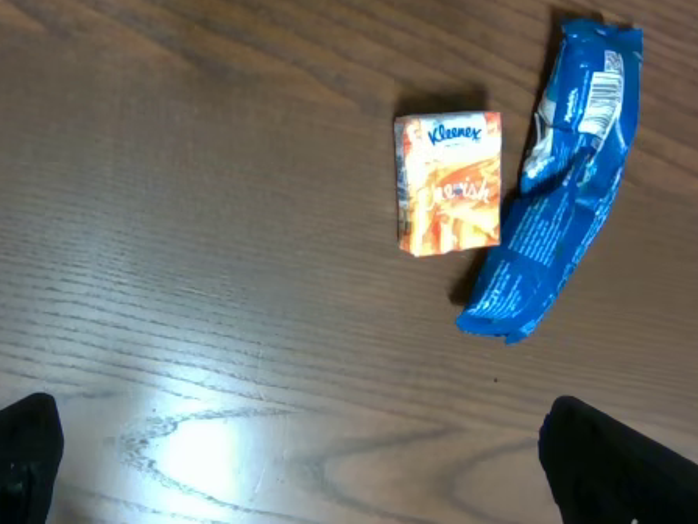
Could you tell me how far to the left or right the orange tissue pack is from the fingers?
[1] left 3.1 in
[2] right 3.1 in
2
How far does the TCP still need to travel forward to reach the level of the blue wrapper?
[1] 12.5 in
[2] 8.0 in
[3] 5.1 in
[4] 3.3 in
2
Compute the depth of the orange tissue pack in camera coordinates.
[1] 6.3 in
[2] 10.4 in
2
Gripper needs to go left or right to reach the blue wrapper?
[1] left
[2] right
2
